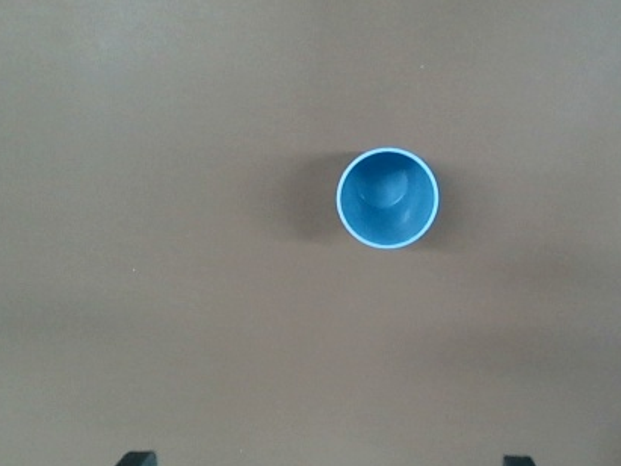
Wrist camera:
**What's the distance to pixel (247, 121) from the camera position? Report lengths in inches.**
Around 21.7 inches.

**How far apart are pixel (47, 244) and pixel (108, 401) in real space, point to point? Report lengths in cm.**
They're about 17.3 centimetres apart.

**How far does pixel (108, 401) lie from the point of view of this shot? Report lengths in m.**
Roughly 0.627 metres from the viewpoint.

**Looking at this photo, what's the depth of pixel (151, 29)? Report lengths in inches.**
The depth is 21.3 inches.

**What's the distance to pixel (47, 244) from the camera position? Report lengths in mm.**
About 593 millimetres from the camera.

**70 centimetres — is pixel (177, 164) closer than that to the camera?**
Yes

